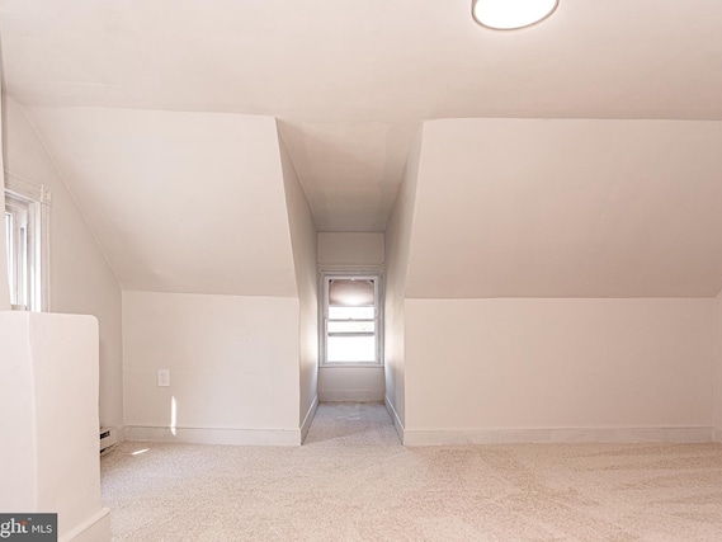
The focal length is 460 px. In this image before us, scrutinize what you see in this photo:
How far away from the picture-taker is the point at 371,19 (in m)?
1.84

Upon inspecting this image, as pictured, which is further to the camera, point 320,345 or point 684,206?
point 320,345

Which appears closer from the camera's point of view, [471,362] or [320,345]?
[471,362]

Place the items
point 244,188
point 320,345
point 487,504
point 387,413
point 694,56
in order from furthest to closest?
point 320,345 → point 387,413 → point 244,188 → point 487,504 → point 694,56

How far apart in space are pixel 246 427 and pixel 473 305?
2057mm

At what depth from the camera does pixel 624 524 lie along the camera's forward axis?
7.28 ft

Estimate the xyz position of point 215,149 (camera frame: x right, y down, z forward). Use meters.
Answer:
(-0.90, -0.75, 2.86)

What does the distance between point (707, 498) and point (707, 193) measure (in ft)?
6.34

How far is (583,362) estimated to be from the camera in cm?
371

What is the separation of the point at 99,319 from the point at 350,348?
9.93 feet

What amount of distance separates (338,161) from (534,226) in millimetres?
1519

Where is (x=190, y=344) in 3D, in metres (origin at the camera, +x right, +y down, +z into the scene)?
(-1.37, 0.60, 3.75)

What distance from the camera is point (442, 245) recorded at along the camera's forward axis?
331 centimetres

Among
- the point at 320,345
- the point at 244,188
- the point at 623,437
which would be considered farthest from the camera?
the point at 320,345

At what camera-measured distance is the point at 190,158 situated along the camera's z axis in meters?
2.90

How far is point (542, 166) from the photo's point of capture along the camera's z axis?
292 centimetres

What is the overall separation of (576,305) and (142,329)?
3561 mm

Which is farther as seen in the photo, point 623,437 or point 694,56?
point 623,437

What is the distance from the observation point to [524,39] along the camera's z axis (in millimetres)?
1941

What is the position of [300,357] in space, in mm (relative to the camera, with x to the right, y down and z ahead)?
(-497, 710, 3780)

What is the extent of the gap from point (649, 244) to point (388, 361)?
108 inches

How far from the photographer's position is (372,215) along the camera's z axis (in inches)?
196

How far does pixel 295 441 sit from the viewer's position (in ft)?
11.8
